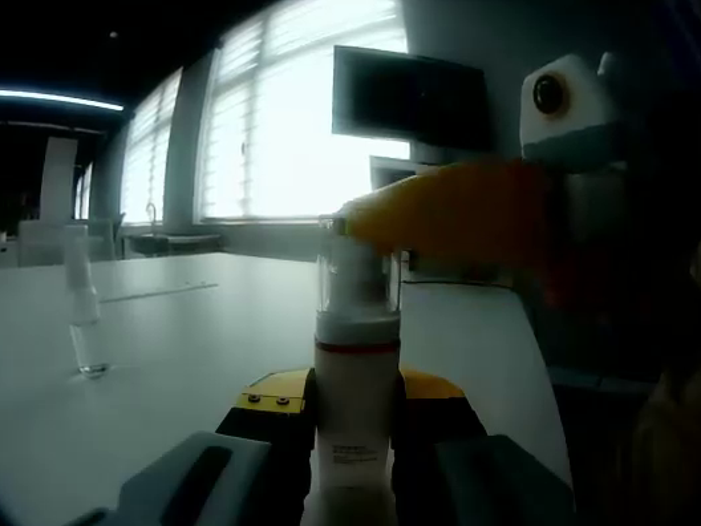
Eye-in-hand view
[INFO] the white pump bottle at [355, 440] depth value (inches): 3.5
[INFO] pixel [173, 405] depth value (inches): 5.7
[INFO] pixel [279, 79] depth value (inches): 62.9
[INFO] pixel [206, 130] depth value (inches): 78.7
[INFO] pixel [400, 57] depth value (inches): 32.5
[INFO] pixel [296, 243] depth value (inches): 60.6
